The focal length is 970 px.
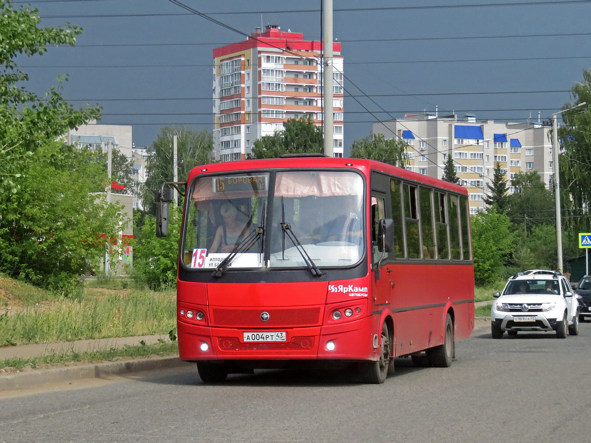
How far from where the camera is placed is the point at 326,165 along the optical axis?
12234mm

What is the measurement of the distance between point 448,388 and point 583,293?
79.4ft

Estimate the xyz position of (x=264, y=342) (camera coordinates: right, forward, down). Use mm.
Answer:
(-364, 11609, 1448)

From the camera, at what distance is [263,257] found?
38.7ft

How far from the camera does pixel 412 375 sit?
555 inches

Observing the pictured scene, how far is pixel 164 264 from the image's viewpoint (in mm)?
37000

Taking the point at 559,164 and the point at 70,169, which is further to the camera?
the point at 559,164

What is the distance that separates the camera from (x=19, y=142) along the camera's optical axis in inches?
730

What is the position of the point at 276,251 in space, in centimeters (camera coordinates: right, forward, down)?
(-23, 1181, 36)

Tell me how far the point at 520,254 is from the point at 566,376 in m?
59.5

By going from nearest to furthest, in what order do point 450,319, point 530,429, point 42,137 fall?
point 530,429 → point 450,319 → point 42,137

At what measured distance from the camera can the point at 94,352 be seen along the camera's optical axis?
14.6 m

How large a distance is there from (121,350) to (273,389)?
4.22 metres

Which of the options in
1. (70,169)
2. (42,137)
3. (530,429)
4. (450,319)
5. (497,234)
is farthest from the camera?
(497,234)

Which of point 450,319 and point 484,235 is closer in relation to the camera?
point 450,319

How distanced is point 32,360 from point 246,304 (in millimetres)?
3440

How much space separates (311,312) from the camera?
456 inches

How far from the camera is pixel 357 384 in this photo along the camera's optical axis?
12312 millimetres

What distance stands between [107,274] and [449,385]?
112 feet

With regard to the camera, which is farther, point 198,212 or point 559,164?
point 559,164

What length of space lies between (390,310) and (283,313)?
1633 millimetres

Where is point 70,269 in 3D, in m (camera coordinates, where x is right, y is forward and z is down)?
(-6.86, 29.66, 1.46)

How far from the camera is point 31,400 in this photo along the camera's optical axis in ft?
35.1
